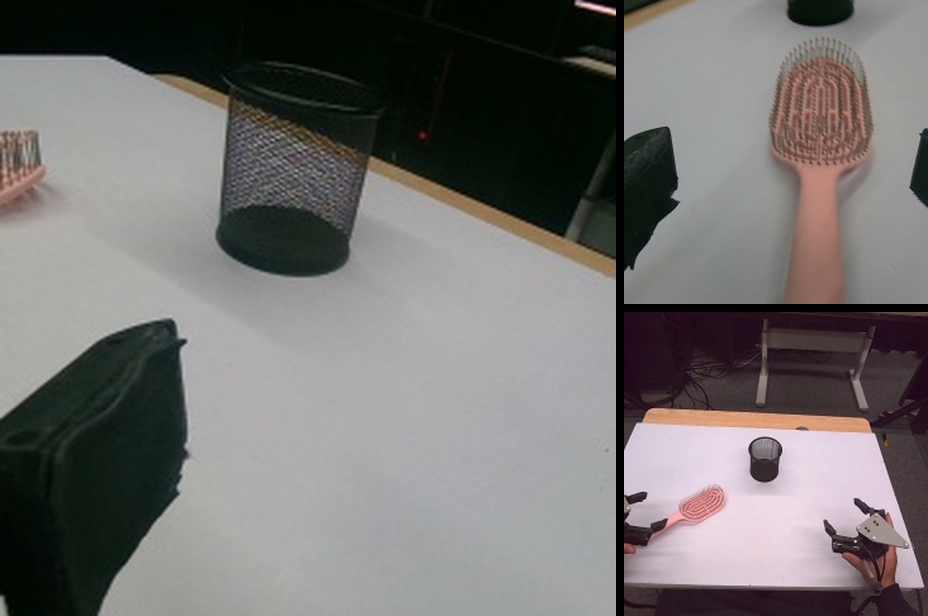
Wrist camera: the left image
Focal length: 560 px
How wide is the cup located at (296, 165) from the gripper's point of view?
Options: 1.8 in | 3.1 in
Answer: 3.1 in
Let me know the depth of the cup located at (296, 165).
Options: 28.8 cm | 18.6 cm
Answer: 28.8 cm
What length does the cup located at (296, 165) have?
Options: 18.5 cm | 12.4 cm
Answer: 12.4 cm
